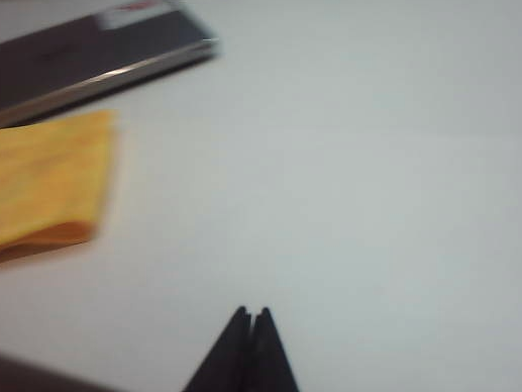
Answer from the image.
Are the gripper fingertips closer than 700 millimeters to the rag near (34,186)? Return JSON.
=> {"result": true}
